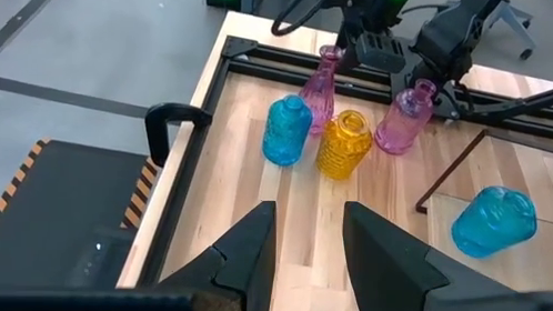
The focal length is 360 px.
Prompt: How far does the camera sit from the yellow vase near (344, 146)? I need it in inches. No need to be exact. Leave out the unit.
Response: 19

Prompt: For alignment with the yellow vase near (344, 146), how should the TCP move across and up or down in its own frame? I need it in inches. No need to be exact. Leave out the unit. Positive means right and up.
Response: [3, -4]

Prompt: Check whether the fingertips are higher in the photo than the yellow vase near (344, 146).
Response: no

